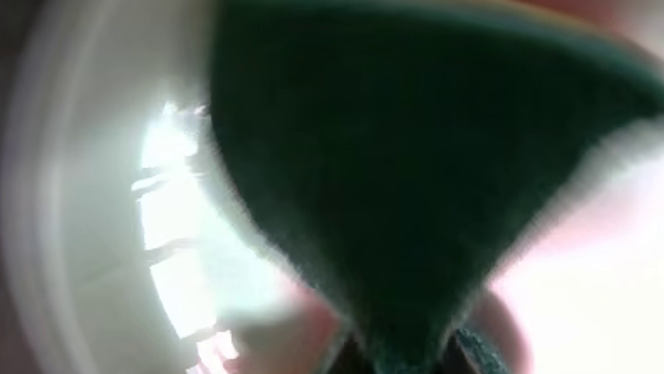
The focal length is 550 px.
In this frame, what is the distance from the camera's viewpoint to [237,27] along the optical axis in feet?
0.29

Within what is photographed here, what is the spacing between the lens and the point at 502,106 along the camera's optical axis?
0.293 ft

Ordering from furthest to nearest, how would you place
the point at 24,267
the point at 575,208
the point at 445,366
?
the point at 24,267 → the point at 575,208 → the point at 445,366

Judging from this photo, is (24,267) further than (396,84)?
Yes

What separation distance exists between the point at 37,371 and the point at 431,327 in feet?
0.33

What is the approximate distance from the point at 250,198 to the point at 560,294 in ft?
0.21

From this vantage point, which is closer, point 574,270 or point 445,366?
point 445,366

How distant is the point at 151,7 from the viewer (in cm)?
8.9

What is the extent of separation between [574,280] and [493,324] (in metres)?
0.02

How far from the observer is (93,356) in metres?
0.13

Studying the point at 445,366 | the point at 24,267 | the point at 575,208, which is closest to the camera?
the point at 445,366

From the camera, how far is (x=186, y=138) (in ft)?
0.33

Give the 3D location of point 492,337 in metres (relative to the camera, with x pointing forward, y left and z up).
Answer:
(0.113, -0.034, -0.032)

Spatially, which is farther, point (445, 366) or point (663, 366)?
point (663, 366)

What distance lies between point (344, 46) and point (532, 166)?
0.131 ft

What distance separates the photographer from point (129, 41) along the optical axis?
9.3 centimetres

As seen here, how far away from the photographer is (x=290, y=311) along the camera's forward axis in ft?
0.39

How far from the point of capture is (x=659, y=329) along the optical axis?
0.11 m

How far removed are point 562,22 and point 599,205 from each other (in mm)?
37

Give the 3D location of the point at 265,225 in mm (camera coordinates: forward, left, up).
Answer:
(106, 12, -7)

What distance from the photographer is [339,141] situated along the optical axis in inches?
3.63

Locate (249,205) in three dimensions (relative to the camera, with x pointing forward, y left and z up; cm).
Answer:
(10.4, 1.5, -0.3)

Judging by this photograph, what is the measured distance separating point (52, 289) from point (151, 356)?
0.03 metres
